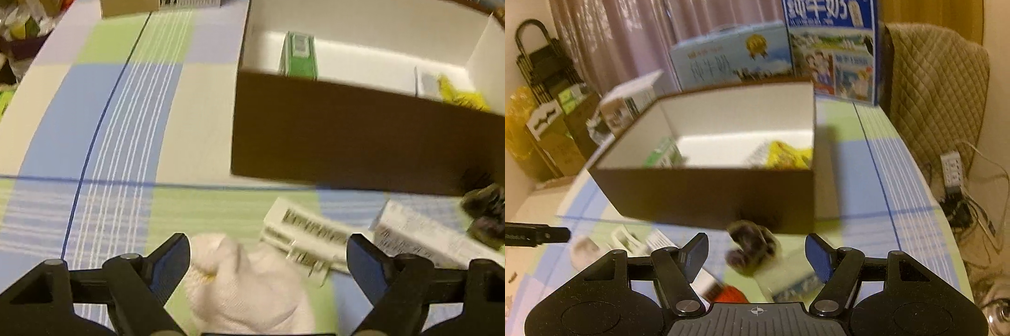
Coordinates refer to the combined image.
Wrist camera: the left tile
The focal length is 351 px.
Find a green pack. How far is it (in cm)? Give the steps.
Location: (300, 60)
Edge pixels: (281, 53), (315, 57)
Size in the image = √((315 − 281)² + (57 − 53)²) = 34 px
Actual size ≈ 3.4 cm
Distance = focal length × actual size / size in the image = 351 × 3.4 / 34 = 35.1 cm
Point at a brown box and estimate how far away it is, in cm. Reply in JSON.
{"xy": [395, 144], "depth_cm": 26.8}
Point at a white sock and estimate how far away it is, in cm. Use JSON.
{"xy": [251, 291], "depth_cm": 19.6}
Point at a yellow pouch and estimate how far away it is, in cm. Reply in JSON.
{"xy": [461, 93], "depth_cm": 43.7}
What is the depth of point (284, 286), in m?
0.22
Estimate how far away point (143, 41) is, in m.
0.42
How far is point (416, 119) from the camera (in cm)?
24.3
